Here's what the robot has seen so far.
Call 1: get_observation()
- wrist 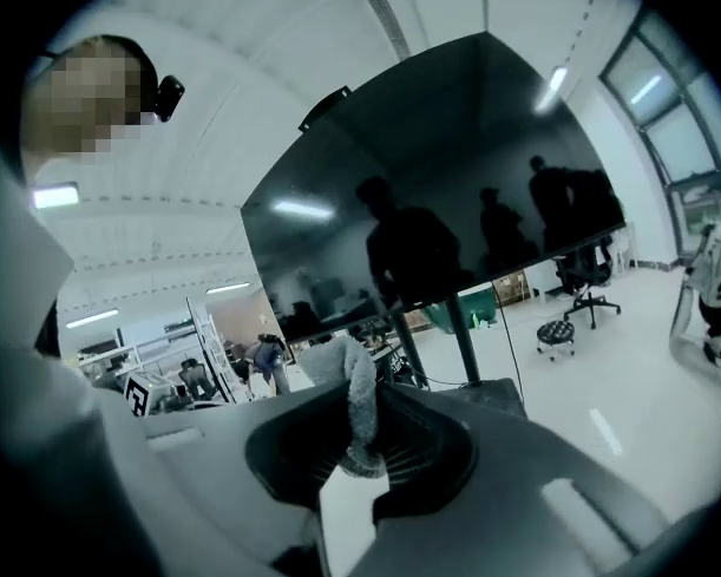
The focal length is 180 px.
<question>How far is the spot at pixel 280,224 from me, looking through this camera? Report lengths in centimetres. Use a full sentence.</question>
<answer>The image puts the spot at pixel 280,224 at a depth of 65.2 cm.</answer>
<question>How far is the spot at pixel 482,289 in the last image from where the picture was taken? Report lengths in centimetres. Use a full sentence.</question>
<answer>The distance from the camera to the spot at pixel 482,289 in the last image comes out to 232.4 cm.</answer>
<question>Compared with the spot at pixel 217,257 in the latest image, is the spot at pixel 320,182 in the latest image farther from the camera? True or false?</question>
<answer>False.</answer>
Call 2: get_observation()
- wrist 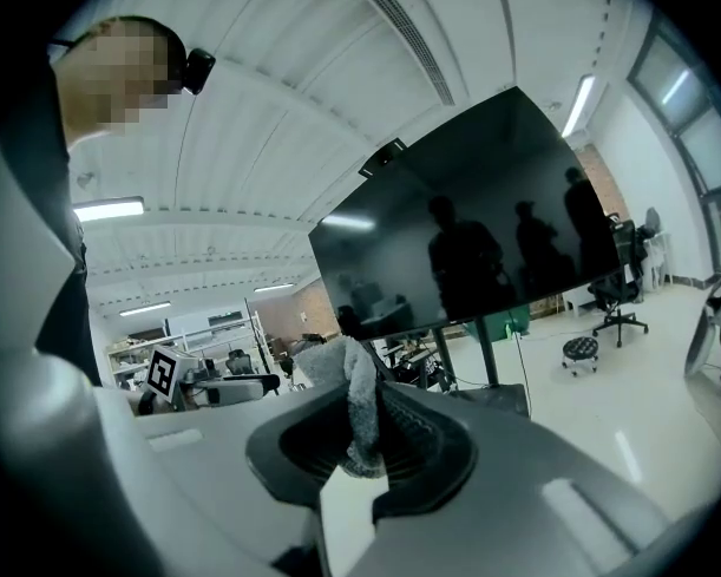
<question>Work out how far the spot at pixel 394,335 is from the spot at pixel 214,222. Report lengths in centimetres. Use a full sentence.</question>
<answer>Between the spot at pixel 394,335 and the spot at pixel 214,222, the distance is 265.4 cm.</answer>
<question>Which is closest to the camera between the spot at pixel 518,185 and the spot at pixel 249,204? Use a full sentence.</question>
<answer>Comparing the spot at pixel 518,185 and the spot at pixel 249,204, the smaller distance from the camera belongs to the spot at pixel 518,185.</answer>
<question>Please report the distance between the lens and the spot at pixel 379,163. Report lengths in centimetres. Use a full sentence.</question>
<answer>As far as I can tell, the spot at pixel 379,163 is 78.8 cm from the camera.</answer>
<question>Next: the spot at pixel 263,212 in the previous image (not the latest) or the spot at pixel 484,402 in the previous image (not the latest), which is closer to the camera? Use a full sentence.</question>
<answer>Comparing the spot at pixel 263,212 in the previous image (not the latest) and the spot at pixel 484,402 in the previous image (not the latest), the smaller distance from the camera belongs to the spot at pixel 484,402 in the previous image (not the latest).</answer>
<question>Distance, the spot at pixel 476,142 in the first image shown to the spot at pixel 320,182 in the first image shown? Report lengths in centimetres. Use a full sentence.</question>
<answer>The Euclidean distance from the spot at pixel 476,142 in the first image shown to the spot at pixel 320,182 in the first image shown measures 46.3 cm.</answer>
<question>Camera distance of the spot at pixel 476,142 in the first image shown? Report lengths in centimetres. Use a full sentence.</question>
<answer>The image puts the spot at pixel 476,142 in the first image shown at a depth of 31.4 cm.</answer>
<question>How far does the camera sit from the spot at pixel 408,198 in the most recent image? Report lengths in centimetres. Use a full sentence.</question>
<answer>The range from the camera to the spot at pixel 408,198 in the most recent image is 65.4 cm.</answer>
